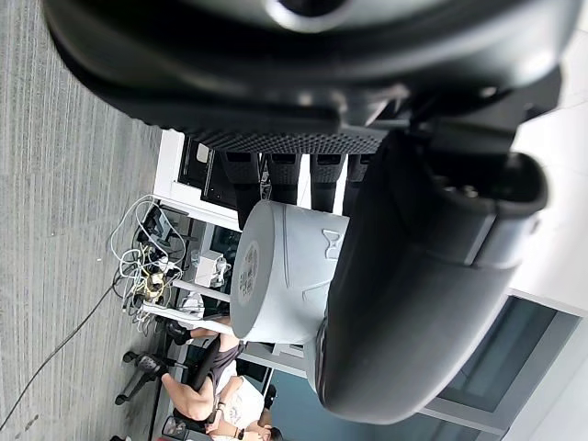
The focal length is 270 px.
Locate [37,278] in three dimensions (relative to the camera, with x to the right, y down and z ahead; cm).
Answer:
(-94.2, 15.6, 94.0)

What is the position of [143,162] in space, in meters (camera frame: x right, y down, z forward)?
(-0.792, -0.348, 1.323)

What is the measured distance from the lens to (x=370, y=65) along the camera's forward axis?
0.135 feet

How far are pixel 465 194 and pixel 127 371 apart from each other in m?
2.267

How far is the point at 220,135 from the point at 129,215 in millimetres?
1521

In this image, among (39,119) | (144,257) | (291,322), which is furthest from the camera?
(144,257)

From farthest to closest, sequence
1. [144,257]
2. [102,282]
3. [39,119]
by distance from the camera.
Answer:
1. [144,257]
2. [102,282]
3. [39,119]

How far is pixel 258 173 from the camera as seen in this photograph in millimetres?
131

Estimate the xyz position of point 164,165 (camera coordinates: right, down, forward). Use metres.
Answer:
(-0.759, -0.363, 1.455)

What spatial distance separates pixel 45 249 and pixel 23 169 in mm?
294

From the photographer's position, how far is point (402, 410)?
0.071 meters

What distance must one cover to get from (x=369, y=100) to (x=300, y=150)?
3.8 centimetres

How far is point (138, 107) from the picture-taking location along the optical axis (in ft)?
0.170

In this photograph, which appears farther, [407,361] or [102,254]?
[102,254]

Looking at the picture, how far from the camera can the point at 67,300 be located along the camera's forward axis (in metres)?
1.106

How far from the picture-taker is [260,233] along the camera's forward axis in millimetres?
121

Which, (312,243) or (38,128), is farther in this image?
(38,128)

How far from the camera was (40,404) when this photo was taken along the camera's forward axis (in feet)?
3.607

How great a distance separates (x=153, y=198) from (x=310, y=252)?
1639 mm

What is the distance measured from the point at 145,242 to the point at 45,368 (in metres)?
0.680

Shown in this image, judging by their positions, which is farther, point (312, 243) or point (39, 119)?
point (39, 119)

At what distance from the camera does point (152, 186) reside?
1454 mm

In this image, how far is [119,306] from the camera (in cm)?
147.1
